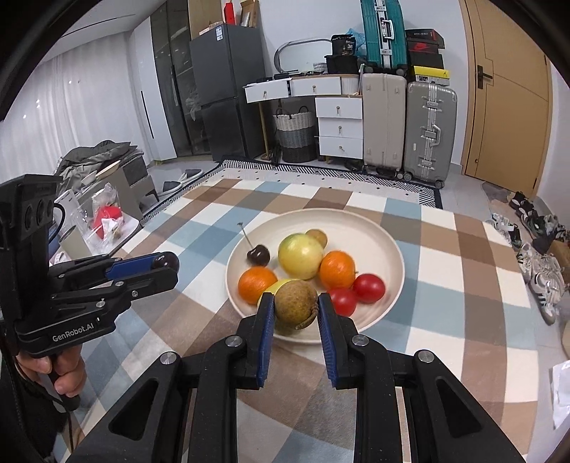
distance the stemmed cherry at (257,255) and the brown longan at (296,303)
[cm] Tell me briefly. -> 16.8 cm or so.
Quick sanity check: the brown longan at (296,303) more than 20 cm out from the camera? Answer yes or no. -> no
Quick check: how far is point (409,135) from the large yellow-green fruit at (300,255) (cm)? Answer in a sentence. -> I get 160.2 cm.
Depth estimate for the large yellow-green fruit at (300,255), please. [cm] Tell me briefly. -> Somewhere near 23.8 cm.
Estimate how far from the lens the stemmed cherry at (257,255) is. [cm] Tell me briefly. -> Around 27.7 cm.
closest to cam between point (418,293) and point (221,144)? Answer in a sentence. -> The nearer one is point (418,293).
